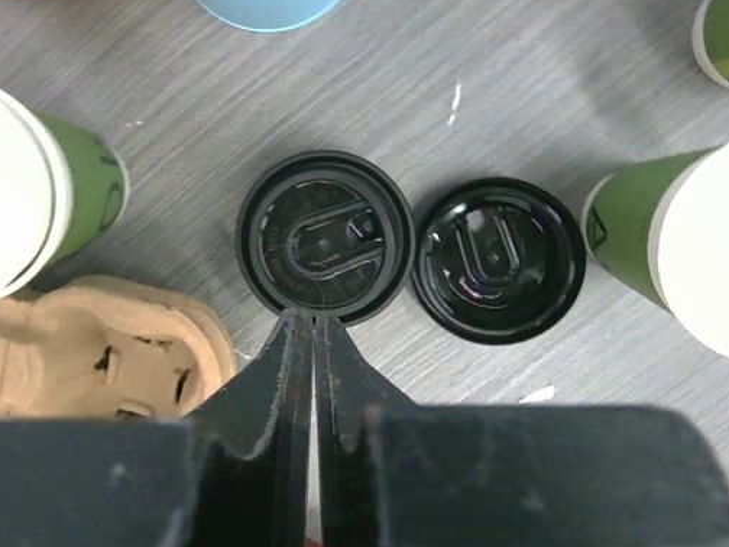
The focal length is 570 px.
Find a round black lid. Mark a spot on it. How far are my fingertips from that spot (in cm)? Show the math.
Where the fingertips would meet: at (311, 321), depth ≈ 14.9 cm
Round black lid: at (327, 230), depth ≈ 28.5 cm
Forward = object depth - fingertip depth = 28.5 - 14.9 = 13.6 cm
Right of the fingertips ≈ 0.5 cm
Down from the fingertips ≈ -2.9 cm
Total distance = sqrt(forward^2 + right^2 + down^2) = sqrt(13.6^2 + 0.5^2 + (-2.9)^2) = 13.9 cm
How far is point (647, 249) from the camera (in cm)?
21.9
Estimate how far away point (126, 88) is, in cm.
31.6
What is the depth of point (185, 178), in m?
0.322
